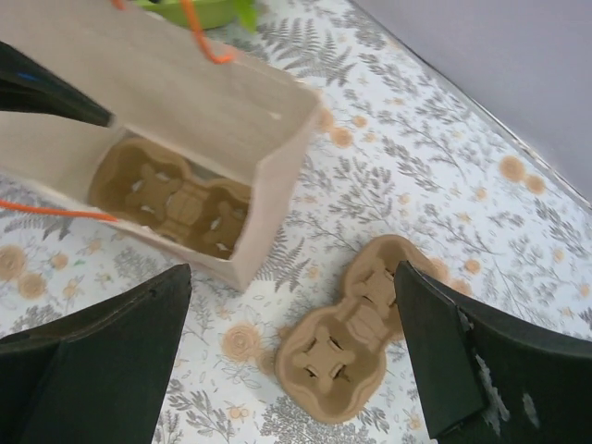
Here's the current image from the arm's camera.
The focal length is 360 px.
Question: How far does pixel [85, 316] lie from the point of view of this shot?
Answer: Pixel [85, 316] is at a depth of 3.6 inches.

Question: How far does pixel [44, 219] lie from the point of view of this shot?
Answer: Pixel [44, 219] is at a depth of 17.2 inches.

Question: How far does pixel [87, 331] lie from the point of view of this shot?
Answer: Pixel [87, 331] is at a depth of 3.1 inches.

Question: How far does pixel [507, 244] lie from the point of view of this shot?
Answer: Pixel [507, 244] is at a depth of 19.7 inches.

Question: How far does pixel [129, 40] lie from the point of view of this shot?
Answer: Pixel [129, 40] is at a depth of 10.3 inches.

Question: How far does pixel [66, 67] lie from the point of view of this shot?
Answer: Pixel [66, 67] is at a depth of 11.7 inches.

